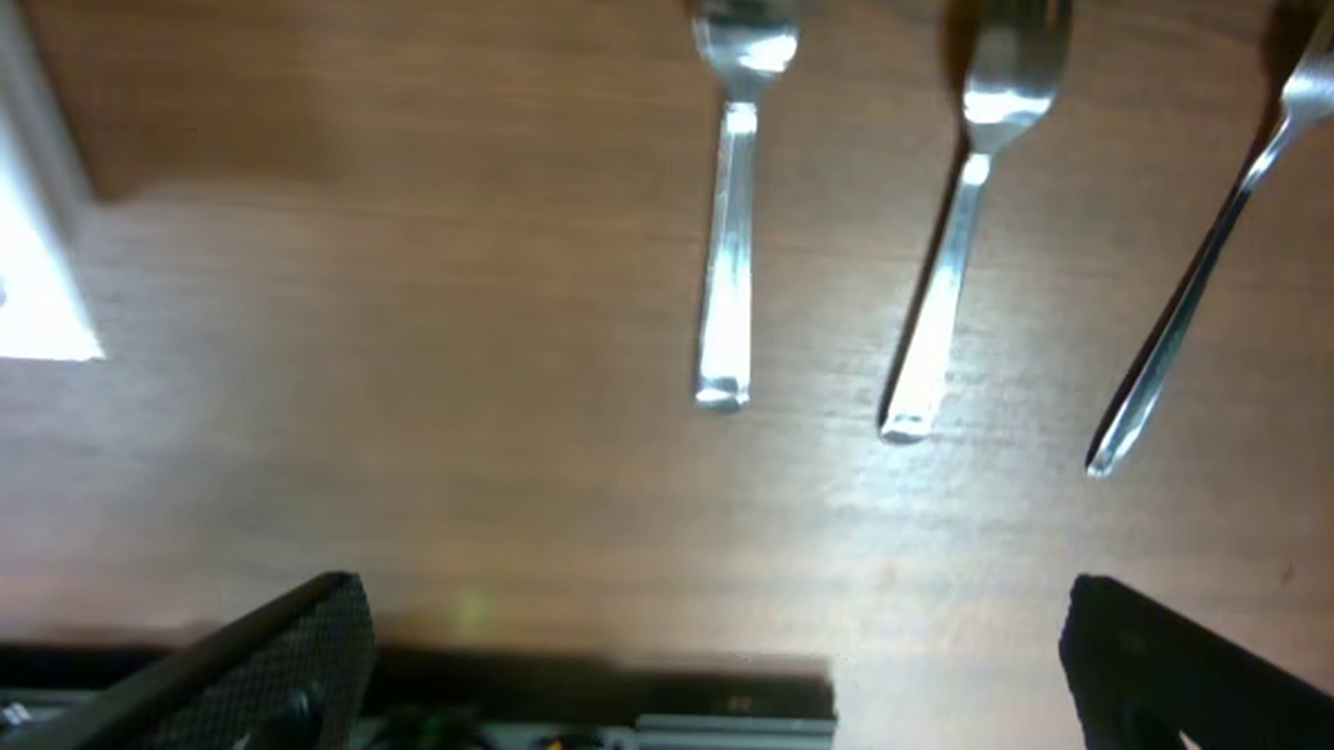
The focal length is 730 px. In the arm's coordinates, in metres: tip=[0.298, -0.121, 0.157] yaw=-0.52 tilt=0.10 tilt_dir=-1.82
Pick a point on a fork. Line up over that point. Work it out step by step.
Fork: pixel (1021, 43)
Spot straight below the gripper: (699, 197)
Gap right in the picture ≈ 0.091 m
Gap up in the picture ≈ 0.049 m
Picture right, in the arm's axes = (cos(yaw), sin(yaw)) = (cos(-0.52), sin(-0.52)) = (0.868, -0.497)
Picture up, in the arm's axes = (-sin(yaw), cos(yaw)) = (0.497, 0.868)
Move = gap right * picture right + gap up * picture up = 0.091 * (0.868, -0.497) + 0.049 * (0.497, 0.868) = (0.103, -0.003) m
New position = tip + move = (0.298, -0.121) + (0.103, -0.003) = (0.401, -0.124) m
Length of the move = sqrt(0.103^2 + (-0.003)^2) = 0.103 m
Already lined up (within 0.02 m)? 0.103 >= 0.02, so no
